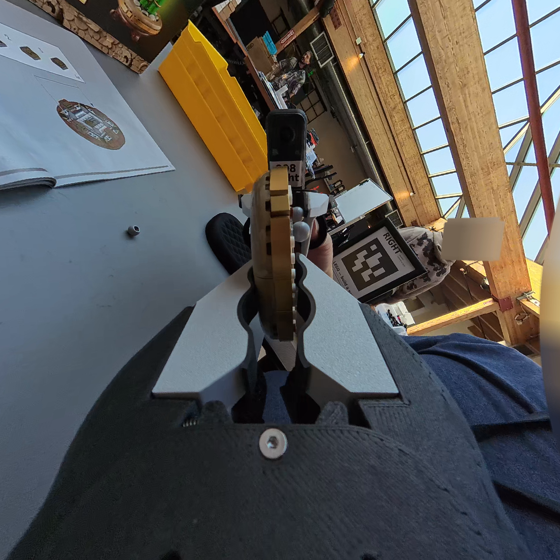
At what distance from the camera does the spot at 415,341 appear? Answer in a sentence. From the look of it, the spot at 415,341 is 15.3 in from the camera.
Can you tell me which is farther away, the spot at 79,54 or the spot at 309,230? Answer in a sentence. Comparing how far the spot at 79,54 and the spot at 309,230 are from the camera, the farther is the spot at 79,54.
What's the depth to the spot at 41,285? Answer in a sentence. The spot at 41,285 is at a depth of 6.0 in.
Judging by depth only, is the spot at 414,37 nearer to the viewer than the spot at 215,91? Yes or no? no
